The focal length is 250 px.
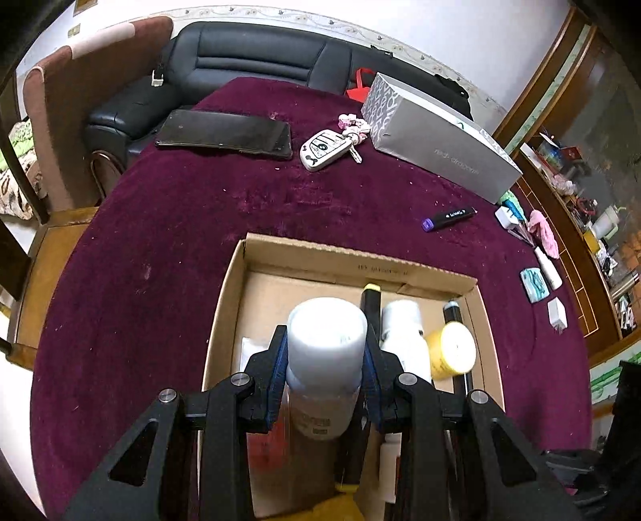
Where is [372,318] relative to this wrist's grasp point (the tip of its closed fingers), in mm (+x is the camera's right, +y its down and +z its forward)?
(34, -3, 30)

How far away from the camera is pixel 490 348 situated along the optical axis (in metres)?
0.16

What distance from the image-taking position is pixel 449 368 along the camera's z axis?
0.456ft

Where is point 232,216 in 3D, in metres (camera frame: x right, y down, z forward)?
(-0.073, -0.044, 0.188)

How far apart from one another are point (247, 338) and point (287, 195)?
13.7cm

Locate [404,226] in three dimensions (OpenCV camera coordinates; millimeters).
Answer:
(88, -48, 251)

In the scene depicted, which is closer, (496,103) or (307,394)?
(307,394)

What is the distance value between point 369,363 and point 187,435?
0.07 m

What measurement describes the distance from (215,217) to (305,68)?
118.1 centimetres

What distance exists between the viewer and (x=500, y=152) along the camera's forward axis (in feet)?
1.19

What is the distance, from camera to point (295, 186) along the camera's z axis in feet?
0.76

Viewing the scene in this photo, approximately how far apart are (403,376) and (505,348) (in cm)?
23.0

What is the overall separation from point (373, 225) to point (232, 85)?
14.85 inches

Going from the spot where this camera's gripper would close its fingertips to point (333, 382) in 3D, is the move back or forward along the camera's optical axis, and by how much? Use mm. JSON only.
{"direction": "back", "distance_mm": 40}

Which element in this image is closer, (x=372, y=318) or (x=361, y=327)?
(x=361, y=327)

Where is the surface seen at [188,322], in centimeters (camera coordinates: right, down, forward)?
(-8.3, 3.2, 13.5)

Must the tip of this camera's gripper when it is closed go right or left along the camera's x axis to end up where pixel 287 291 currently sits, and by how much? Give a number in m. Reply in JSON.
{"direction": "left", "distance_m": 0.023}

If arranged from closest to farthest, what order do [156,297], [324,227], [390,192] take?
[156,297] → [324,227] → [390,192]

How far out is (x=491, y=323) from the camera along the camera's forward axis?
22.4cm

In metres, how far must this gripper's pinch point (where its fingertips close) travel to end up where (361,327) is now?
0.04

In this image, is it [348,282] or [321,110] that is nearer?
[348,282]

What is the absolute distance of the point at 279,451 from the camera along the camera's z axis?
0.365ft

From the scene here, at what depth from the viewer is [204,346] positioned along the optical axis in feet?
0.43

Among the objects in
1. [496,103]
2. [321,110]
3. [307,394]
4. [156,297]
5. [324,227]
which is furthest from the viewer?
[496,103]

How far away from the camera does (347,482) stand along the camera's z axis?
99mm

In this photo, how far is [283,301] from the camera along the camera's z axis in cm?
16.3

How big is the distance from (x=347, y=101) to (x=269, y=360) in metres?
0.49
